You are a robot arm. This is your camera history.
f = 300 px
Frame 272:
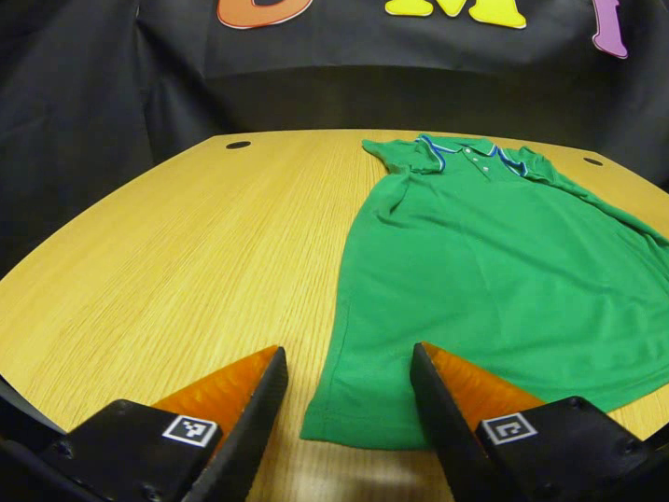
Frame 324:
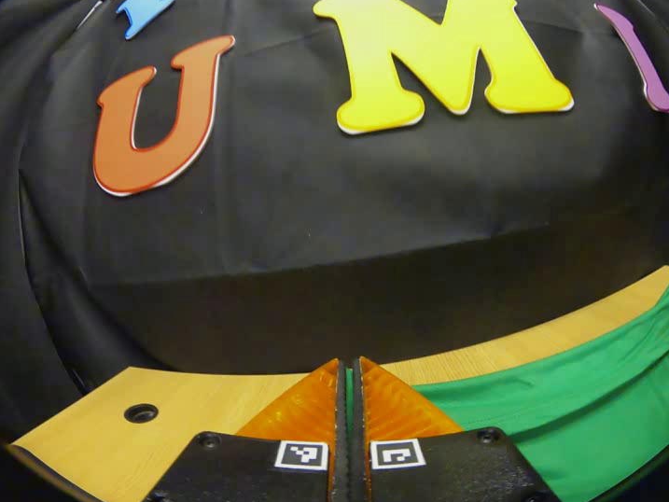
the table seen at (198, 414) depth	11 inches
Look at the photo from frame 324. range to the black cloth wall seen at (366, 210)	13 inches
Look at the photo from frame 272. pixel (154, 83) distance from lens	23 inches
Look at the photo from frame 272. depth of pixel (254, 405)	4 inches
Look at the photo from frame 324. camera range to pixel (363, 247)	13 inches
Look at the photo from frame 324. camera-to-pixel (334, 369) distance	5 inches
